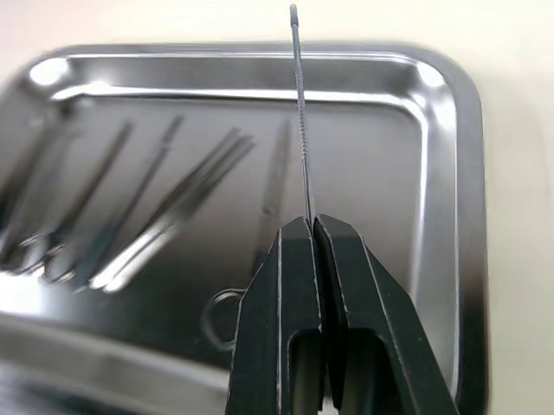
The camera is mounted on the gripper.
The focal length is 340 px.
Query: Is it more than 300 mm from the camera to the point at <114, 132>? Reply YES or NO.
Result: NO
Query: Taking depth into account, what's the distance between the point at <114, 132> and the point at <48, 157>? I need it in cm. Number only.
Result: 5
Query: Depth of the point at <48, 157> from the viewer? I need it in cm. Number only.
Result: 22
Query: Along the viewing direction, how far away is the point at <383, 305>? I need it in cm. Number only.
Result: 6
